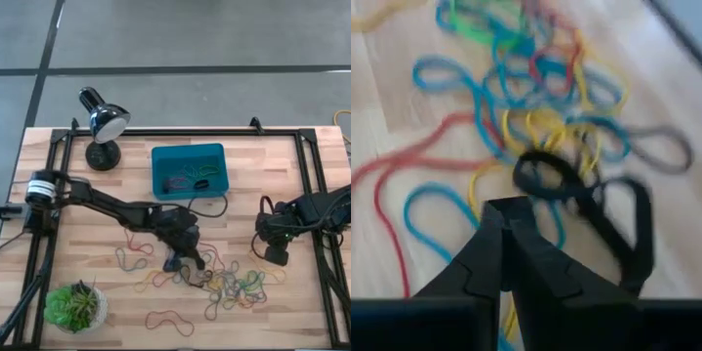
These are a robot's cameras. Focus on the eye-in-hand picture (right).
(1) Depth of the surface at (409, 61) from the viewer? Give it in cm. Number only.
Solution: 19.1
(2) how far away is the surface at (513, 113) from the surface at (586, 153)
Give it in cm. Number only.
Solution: 5.2
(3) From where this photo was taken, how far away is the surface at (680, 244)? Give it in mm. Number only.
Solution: 197
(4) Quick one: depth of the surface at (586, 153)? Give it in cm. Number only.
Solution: 20.4
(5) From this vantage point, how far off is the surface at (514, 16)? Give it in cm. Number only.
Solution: 25.0
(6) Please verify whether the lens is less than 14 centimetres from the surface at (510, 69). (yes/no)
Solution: no
